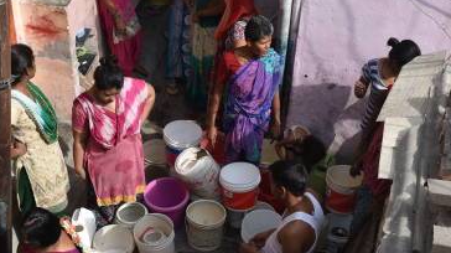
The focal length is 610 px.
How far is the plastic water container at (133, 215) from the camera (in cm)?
597.7
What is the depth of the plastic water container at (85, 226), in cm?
566.8
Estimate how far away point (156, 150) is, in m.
7.160
